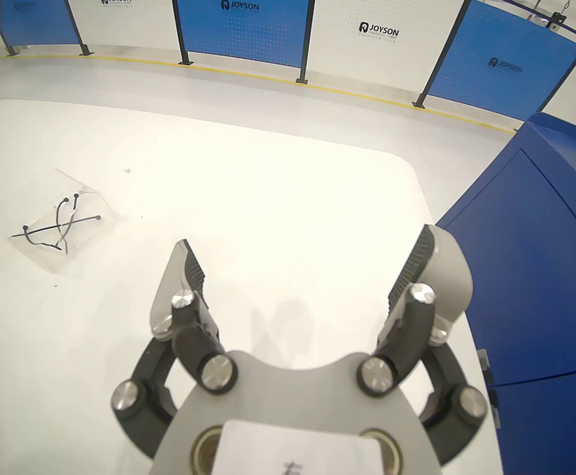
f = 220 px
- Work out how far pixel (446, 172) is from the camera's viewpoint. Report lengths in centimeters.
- 176.0 centimeters.
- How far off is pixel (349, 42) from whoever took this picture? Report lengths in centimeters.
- 235.6 centimeters.
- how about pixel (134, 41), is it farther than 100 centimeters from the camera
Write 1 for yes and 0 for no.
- 1
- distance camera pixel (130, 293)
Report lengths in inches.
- 8.3 inches.
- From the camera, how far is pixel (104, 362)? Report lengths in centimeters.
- 17.0 centimeters.
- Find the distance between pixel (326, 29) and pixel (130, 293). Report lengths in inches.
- 123.4 inches.
